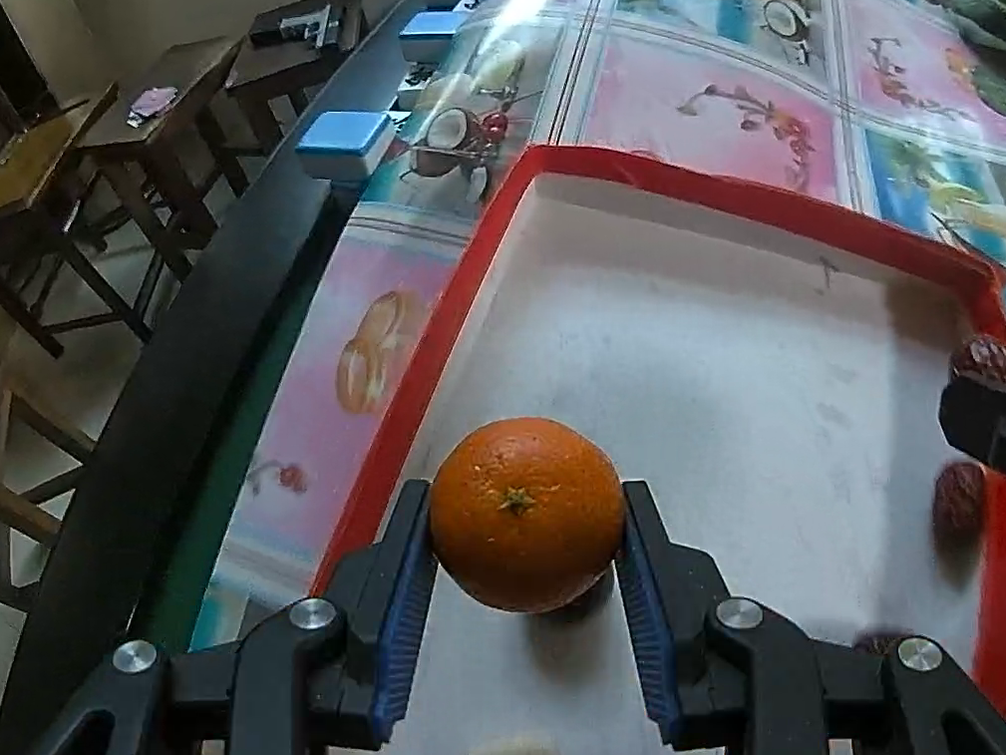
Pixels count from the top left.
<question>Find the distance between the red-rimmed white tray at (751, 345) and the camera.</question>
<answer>8 in</answer>
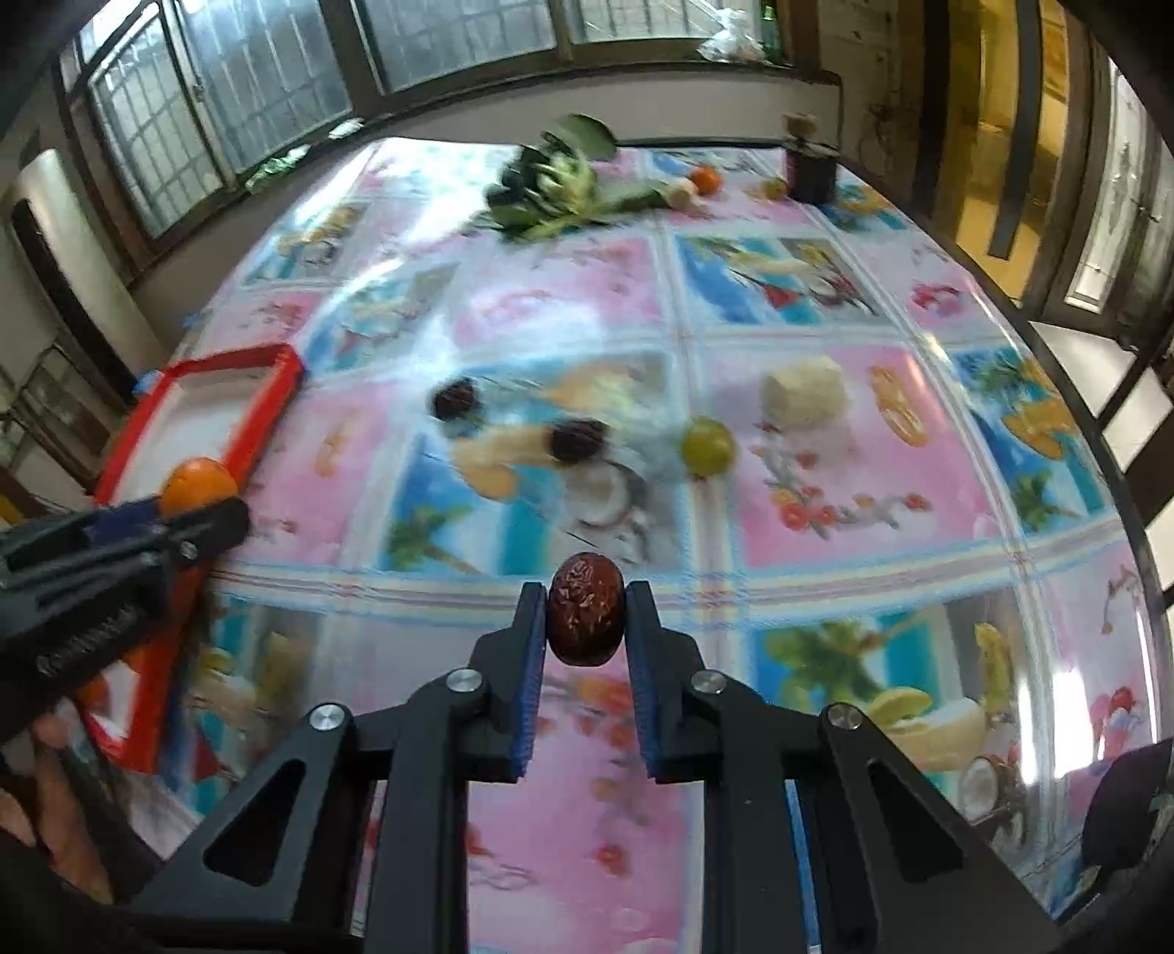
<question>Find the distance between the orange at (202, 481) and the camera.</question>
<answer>5 in</answer>
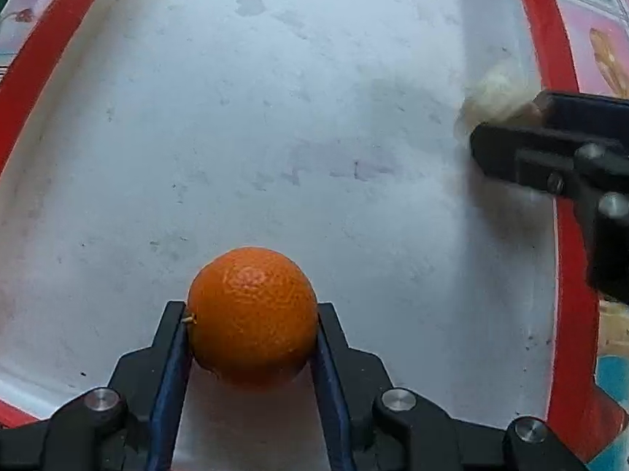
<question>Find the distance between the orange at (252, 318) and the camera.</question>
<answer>4 in</answer>
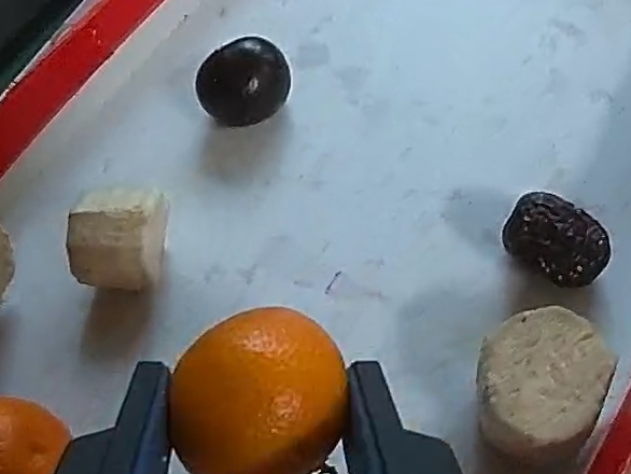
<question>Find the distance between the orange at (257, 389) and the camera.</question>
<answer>4 in</answer>
